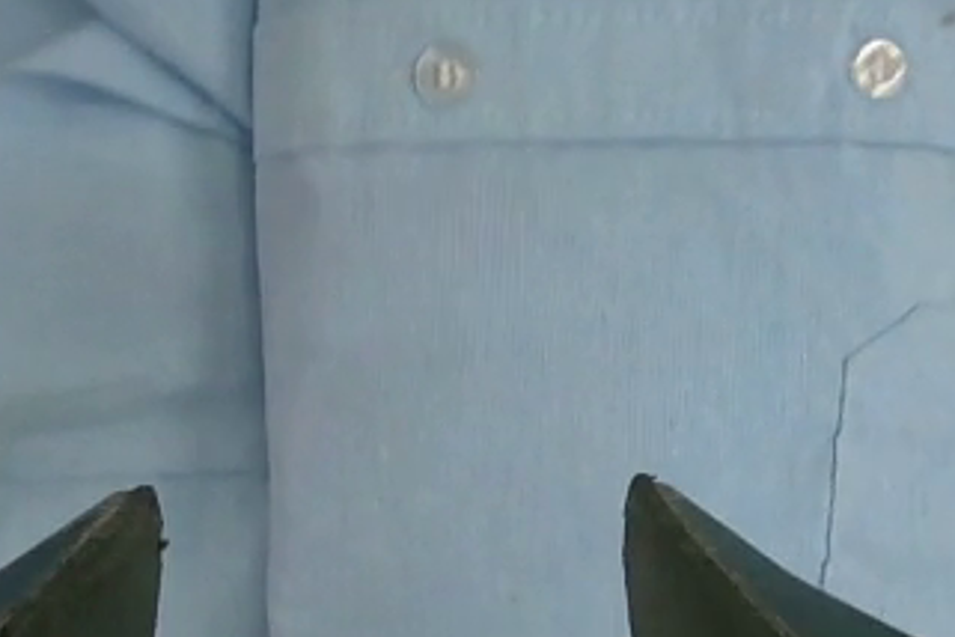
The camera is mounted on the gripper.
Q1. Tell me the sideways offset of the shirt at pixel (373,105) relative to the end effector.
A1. 0.4 centimeters to the left

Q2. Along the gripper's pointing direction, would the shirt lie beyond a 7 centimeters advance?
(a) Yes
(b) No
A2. a

